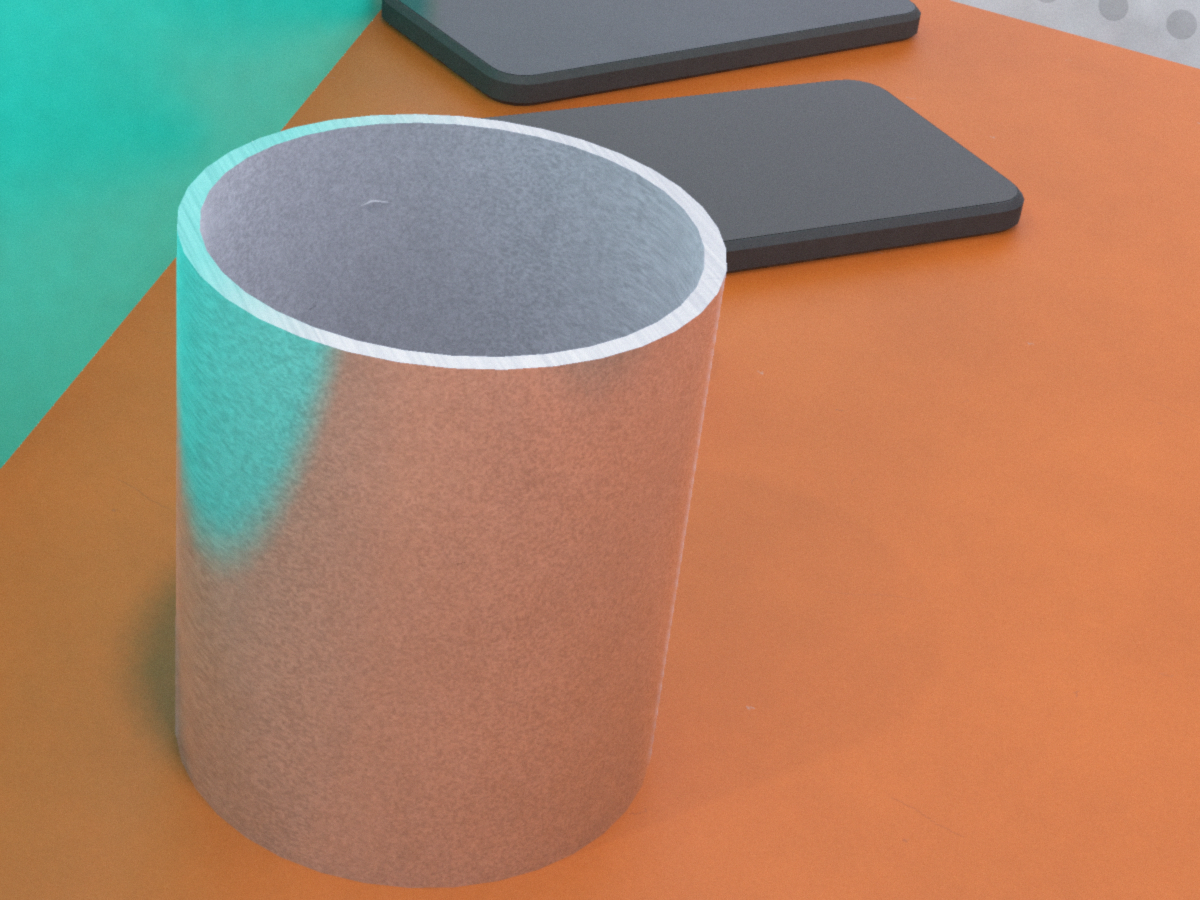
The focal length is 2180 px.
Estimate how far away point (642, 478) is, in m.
0.291
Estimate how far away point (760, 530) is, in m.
0.401
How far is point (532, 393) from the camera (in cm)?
27.1
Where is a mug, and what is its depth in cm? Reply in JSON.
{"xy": [430, 503], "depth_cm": 27.8}
